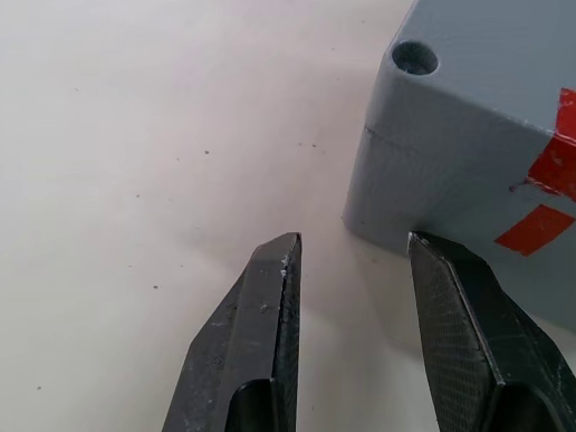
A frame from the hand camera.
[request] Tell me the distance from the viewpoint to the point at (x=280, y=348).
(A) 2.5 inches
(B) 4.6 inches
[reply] A
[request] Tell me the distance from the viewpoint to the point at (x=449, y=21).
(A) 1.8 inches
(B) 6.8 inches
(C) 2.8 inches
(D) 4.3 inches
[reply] C
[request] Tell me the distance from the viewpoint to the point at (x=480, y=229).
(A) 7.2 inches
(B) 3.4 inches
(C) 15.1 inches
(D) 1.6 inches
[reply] B
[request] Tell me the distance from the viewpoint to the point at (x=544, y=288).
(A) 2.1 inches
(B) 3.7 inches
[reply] B
